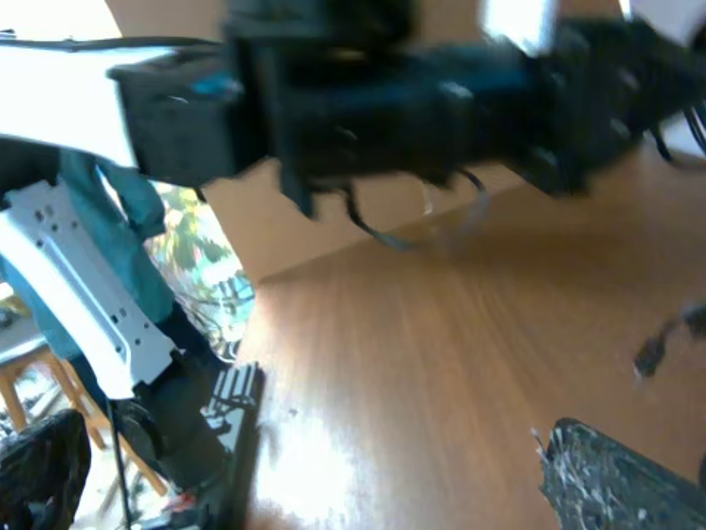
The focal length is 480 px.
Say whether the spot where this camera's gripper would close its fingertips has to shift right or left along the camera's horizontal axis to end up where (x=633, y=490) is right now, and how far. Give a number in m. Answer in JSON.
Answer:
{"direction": "right", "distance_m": 0.048}

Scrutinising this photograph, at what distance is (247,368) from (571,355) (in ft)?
1.382

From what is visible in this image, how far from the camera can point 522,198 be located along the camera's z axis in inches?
35.50

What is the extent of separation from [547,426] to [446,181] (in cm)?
31.7

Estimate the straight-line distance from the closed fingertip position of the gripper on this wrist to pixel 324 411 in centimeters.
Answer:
49.9

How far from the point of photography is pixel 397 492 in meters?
0.438

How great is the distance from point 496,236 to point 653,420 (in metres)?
0.433

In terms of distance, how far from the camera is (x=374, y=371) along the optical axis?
0.606 m

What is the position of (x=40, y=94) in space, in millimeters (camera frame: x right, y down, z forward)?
(-178, -97, 259)

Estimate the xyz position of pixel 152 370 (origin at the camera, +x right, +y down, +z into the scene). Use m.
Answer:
(-0.184, 0.096, 0.425)

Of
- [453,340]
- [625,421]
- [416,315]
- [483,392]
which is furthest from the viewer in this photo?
[416,315]

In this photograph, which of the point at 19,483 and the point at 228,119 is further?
the point at 228,119

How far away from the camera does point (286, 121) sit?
199 mm

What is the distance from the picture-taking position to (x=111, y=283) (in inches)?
16.02

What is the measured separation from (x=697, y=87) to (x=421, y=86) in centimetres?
12.9

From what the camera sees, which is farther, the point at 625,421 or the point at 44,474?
the point at 625,421

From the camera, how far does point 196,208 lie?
2.464m

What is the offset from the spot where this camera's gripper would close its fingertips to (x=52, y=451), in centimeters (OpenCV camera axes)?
(-4.5, -0.3, -1.6)

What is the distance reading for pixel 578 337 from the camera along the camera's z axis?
1.744ft

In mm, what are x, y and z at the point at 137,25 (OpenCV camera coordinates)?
(-370, -410, 791)

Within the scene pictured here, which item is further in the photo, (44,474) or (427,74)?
(427,74)

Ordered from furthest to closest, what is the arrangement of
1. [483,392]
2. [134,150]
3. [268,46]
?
[483,392] → [134,150] → [268,46]

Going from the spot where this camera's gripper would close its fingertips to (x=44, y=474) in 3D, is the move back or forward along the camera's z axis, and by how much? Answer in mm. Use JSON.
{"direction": "back", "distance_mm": 18}

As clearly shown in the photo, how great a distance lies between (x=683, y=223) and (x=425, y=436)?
0.456m

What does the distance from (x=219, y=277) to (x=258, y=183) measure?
1.811 m

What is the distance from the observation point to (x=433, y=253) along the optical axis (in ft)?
2.749

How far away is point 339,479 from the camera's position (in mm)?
475
